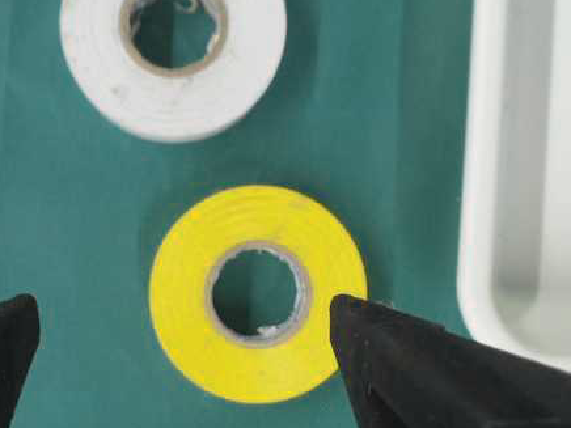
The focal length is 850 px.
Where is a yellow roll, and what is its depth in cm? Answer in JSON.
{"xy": [256, 295], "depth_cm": 29.7}
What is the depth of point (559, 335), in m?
0.29
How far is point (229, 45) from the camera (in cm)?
27.4
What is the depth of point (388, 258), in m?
0.30
